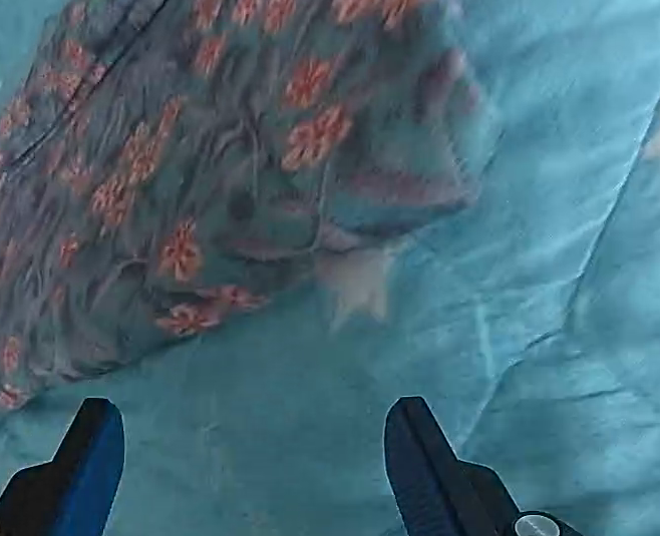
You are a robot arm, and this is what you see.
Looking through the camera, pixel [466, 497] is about 3.3 in away.
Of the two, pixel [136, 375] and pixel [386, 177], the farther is pixel [136, 375].
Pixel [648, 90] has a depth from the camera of 4.6 in.
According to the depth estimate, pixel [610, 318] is 4.6 in from the camera.
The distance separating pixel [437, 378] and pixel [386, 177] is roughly 2.0 in.
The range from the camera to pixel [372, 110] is 6.2 in.
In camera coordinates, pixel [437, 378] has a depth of 5.5 in.
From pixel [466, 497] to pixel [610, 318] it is 2.1 in.
